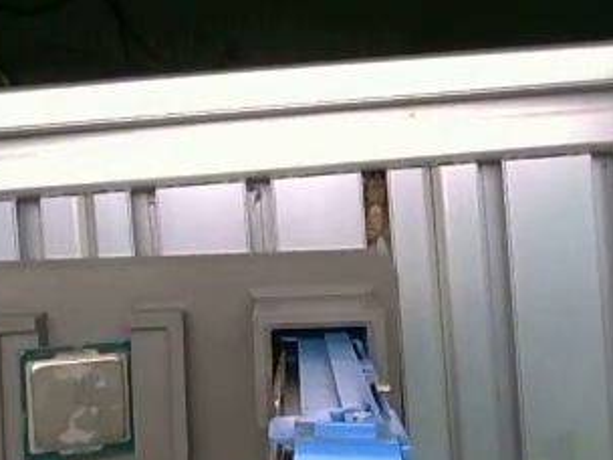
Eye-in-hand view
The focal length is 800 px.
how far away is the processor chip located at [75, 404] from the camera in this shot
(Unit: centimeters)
The processor chip located at [75, 404] sits about 25.6 centimeters away.

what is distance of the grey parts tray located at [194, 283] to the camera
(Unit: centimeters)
Approximately 26.8 centimeters.

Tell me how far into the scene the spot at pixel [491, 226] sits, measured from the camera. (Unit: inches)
11.0 inches.

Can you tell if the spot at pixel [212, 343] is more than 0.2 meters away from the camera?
Yes

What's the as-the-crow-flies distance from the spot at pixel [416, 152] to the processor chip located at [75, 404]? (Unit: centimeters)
Estimated: 14.1 centimeters.

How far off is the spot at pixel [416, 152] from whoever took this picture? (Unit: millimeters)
About 276 millimeters.

